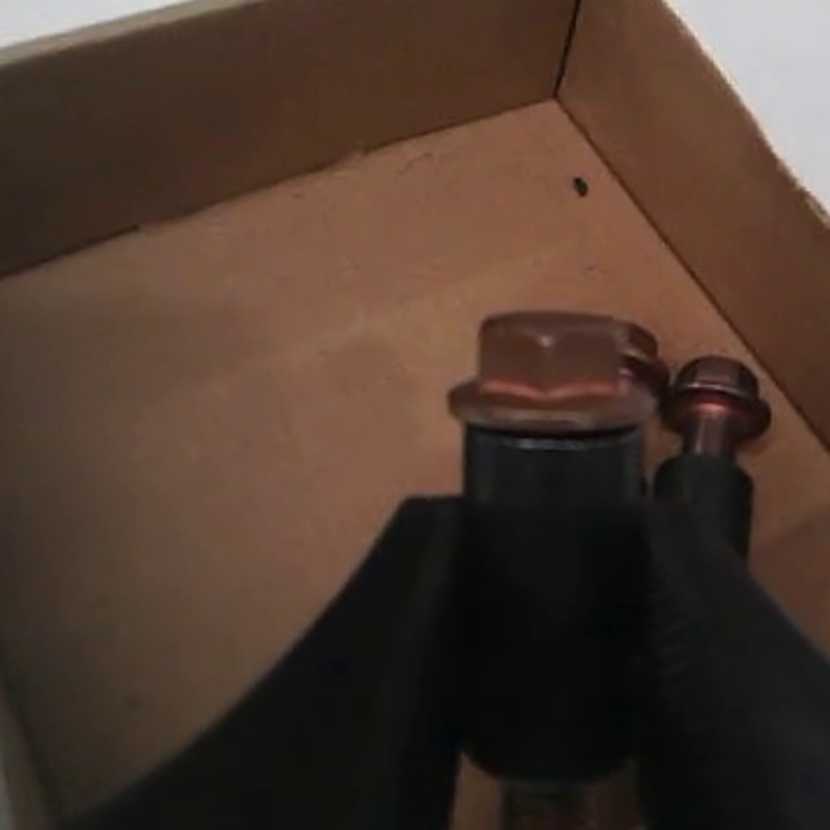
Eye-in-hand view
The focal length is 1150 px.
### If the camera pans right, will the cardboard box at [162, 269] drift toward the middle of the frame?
no

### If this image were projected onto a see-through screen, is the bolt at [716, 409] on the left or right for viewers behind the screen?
left

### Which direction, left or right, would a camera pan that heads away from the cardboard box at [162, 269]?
right

